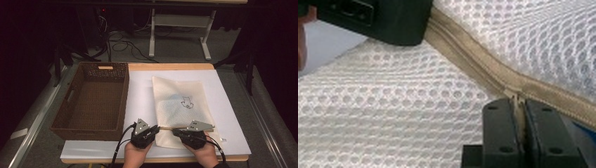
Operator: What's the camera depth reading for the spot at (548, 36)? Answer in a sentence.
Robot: I'd estimate 110 mm.
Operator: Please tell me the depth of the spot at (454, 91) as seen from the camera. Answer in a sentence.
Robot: Its depth is about 119 mm.
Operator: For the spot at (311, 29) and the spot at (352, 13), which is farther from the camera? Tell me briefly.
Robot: Probably the spot at (311, 29).
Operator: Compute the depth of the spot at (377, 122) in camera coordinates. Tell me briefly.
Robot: Roughly 120 mm from the viewpoint.
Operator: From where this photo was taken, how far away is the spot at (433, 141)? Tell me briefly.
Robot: 114 mm, roughly.
